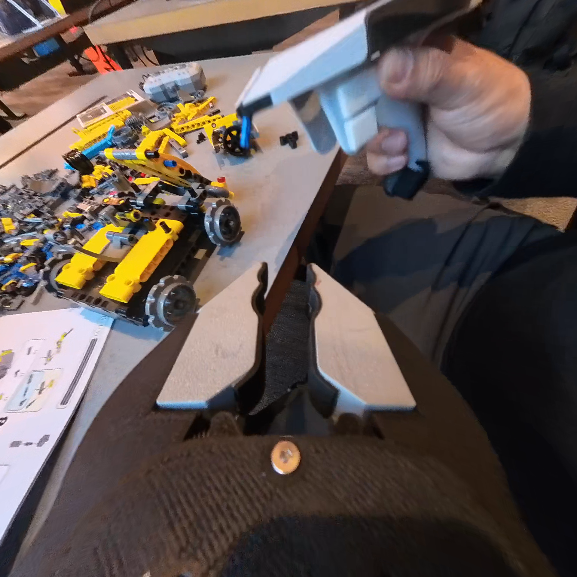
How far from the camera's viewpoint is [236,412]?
71 mm

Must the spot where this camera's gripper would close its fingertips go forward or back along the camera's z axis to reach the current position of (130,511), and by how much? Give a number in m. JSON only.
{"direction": "back", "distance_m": 0.109}

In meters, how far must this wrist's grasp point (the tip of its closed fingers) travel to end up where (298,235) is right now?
0.07

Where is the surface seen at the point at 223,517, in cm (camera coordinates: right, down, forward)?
(-1.1, 4.0, 4.2)

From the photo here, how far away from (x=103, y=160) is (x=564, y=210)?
1483 millimetres

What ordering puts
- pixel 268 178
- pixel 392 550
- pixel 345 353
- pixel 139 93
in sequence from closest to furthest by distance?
1. pixel 392 550
2. pixel 345 353
3. pixel 268 178
4. pixel 139 93

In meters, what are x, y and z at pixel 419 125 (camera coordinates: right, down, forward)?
(0.093, -0.115, 0.171)

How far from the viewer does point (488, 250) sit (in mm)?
265

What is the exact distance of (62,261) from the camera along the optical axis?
0.639 ft

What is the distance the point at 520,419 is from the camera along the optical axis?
0.14 metres

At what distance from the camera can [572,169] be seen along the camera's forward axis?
0.18 meters

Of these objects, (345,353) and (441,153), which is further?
(441,153)

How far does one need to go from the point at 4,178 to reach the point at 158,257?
0.46 metres

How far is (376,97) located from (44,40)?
2.09 m

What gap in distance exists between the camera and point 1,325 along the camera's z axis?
219 mm

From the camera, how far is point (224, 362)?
7.5 centimetres

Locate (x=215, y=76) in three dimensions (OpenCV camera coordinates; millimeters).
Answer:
(-145, -418, 478)

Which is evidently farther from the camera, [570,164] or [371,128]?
[570,164]

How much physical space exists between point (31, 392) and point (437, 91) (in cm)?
33.0

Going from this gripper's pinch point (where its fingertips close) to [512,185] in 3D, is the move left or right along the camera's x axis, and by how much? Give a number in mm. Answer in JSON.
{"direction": "right", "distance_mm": 178}

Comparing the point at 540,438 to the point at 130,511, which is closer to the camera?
the point at 130,511

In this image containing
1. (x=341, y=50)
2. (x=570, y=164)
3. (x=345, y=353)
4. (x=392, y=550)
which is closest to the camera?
(x=392, y=550)

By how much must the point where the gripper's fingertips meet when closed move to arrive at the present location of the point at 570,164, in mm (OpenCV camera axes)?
(204, -75, 23)

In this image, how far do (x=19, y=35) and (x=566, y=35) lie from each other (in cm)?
232.0

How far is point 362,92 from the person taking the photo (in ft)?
0.43

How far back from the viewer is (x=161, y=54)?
2.175ft

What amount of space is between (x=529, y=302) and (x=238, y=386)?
0.690 ft
